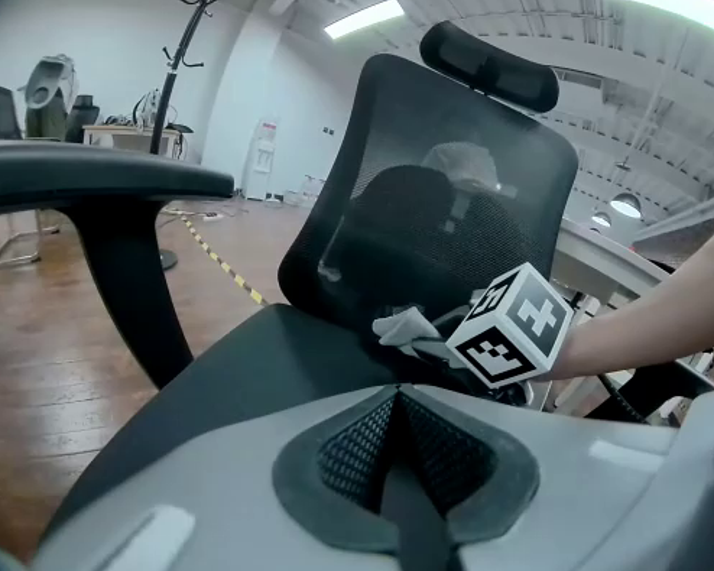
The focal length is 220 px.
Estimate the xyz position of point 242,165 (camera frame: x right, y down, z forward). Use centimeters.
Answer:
(-168.7, -168.4, 277.9)

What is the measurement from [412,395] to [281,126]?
380.4cm

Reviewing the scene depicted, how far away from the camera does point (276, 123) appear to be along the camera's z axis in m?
2.732

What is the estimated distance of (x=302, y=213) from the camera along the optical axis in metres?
3.178

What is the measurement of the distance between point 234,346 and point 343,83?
432.6 centimetres

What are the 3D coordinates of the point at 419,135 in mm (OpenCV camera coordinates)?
(105, -272, 332)

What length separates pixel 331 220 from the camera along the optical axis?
33.1 cm

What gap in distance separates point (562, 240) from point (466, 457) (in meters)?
0.577

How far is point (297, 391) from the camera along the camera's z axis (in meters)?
0.210

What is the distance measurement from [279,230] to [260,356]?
2148 mm

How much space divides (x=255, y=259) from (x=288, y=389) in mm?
1420

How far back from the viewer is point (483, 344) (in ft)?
0.487

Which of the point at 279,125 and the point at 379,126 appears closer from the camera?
the point at 379,126

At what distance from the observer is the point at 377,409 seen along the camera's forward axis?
0.088 metres

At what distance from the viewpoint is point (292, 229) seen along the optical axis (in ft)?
7.695

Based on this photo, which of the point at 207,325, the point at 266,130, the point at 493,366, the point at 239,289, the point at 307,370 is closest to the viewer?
the point at 493,366

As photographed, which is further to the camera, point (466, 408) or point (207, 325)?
point (207, 325)

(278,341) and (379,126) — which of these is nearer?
(278,341)

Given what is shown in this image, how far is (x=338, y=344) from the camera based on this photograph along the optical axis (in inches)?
12.52

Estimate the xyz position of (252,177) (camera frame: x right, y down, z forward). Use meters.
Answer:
(-1.559, -1.550, 2.898)

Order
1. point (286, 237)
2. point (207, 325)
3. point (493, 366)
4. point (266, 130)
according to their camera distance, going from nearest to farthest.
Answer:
point (493, 366) → point (207, 325) → point (286, 237) → point (266, 130)

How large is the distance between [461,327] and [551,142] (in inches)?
20.19

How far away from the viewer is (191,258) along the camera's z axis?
1217 mm
